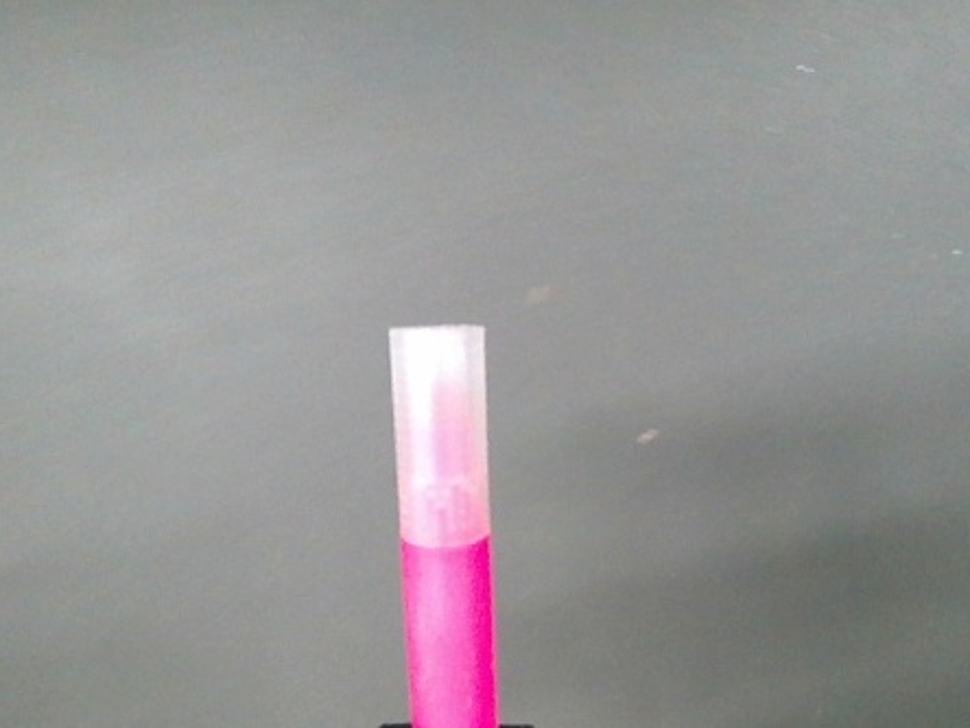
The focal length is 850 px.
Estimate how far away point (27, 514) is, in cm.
35.7
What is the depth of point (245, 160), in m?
0.332
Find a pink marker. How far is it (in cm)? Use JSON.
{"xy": [440, 361], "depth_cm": 13.4}
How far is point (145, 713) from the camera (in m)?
0.376
